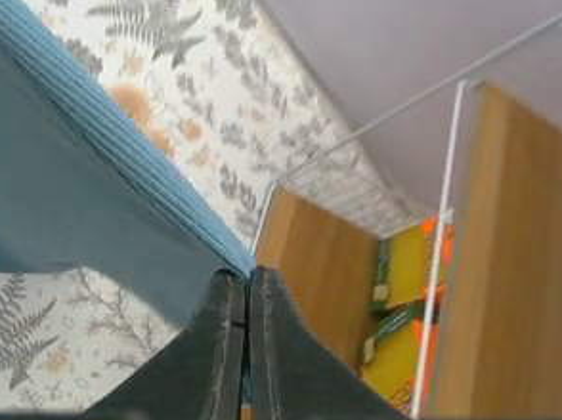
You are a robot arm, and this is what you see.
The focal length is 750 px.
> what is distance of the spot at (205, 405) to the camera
Approximately 81 mm.
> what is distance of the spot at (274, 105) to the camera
Approximately 697 mm.
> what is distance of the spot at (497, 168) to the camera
Approximately 452 mm.
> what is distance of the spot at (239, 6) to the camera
Approximately 711 mm.
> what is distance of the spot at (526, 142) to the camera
Approximately 474 mm.
